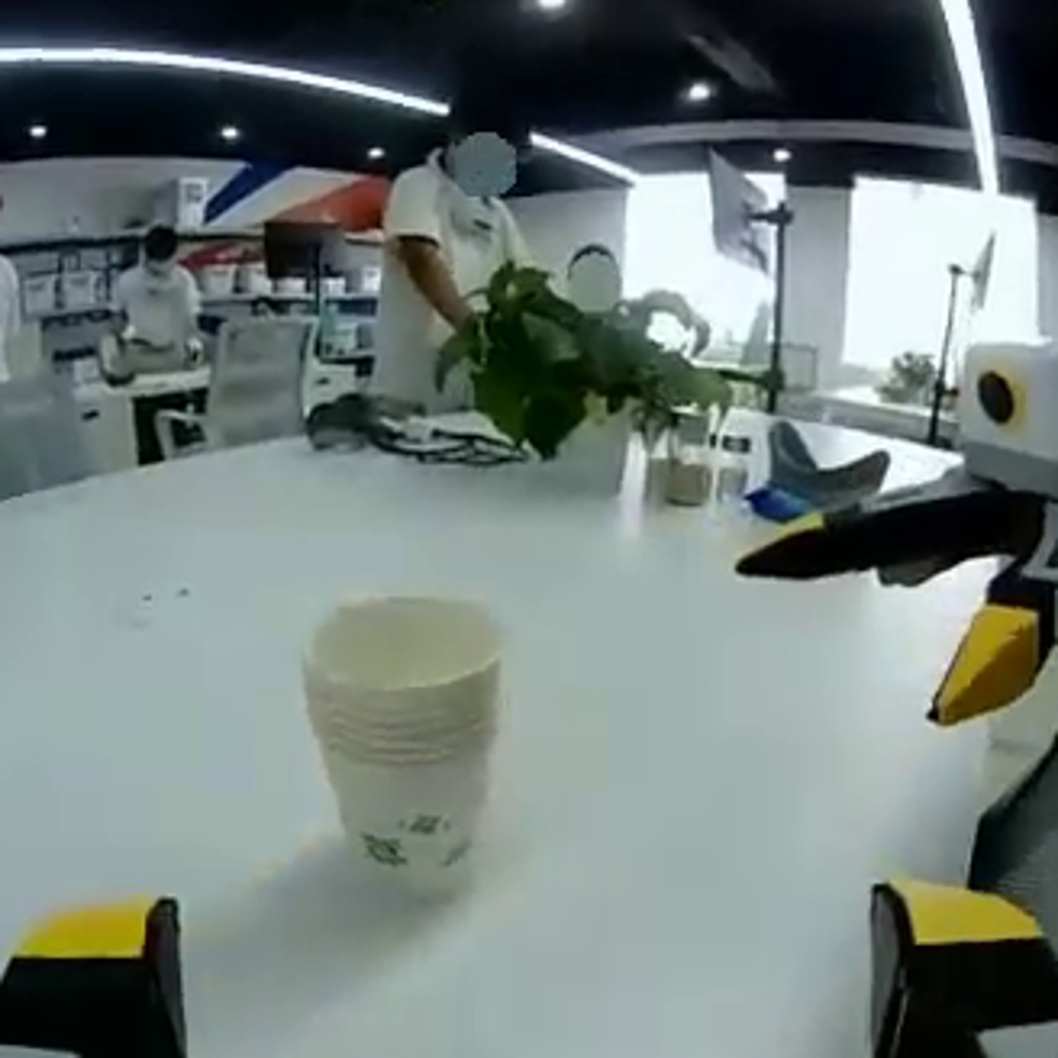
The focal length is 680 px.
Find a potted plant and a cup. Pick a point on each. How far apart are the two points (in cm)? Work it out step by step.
Potted plant: pixel (575, 375), depth ≈ 82.5 cm
Cup: pixel (382, 730), depth ≈ 21.8 cm
Gap across the image ≈ 32.9 cm
Depth gap = 82.5 - 21.8 = 60.7 cm
Straight-line distance = √(gap across the image² + depth gap²) = √(32.9² + 60.7²) = 69.0 cm
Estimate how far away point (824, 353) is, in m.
5.054
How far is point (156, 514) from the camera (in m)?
0.776
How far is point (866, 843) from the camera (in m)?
0.299
